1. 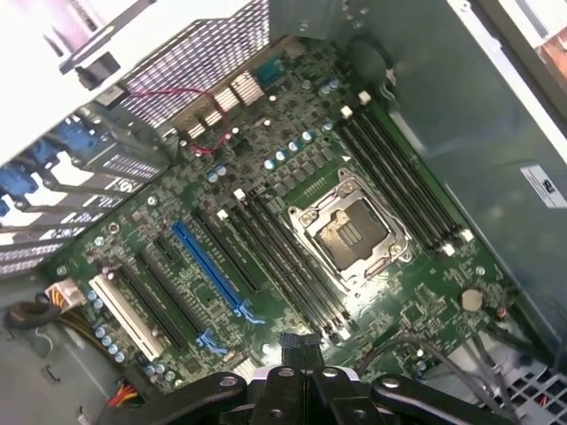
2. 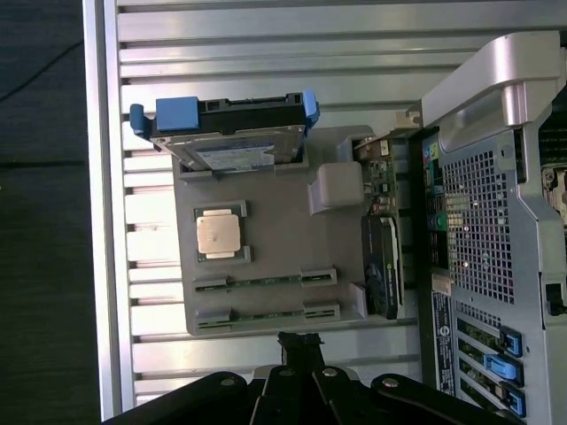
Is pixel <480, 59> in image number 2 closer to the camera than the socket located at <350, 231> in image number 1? yes
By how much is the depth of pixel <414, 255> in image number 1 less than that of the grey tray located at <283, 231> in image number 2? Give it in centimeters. 5.2
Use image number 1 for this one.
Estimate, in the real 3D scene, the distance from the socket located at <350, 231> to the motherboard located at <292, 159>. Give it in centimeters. 8.3
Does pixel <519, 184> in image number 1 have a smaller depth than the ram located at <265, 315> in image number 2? yes
